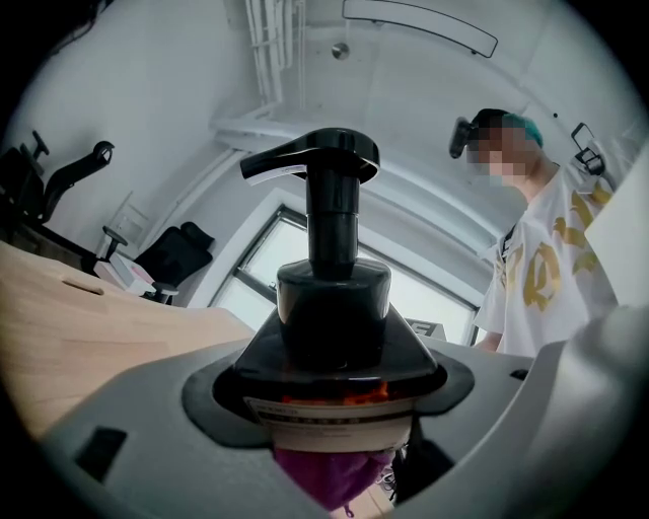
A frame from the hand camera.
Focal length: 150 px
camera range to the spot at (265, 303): 135 centimetres.
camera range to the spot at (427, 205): 101 centimetres.
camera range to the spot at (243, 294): 137 centimetres.
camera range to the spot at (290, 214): 164 centimetres.
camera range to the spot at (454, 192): 94 centimetres.
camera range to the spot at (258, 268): 149 centimetres.
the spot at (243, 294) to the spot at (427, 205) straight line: 179 centimetres.
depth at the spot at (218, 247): 119 centimetres.
